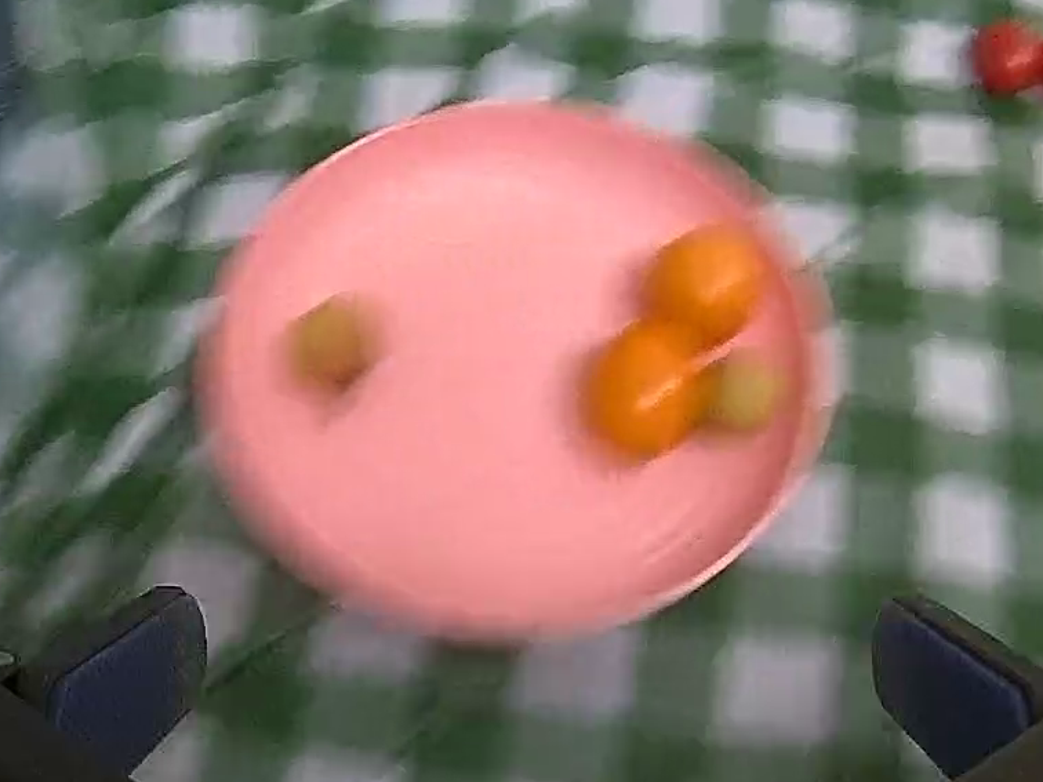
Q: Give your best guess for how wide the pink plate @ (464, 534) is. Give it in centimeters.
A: roughly 20.3 centimeters
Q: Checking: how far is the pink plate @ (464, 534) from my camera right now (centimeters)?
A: roughly 31.7 centimeters
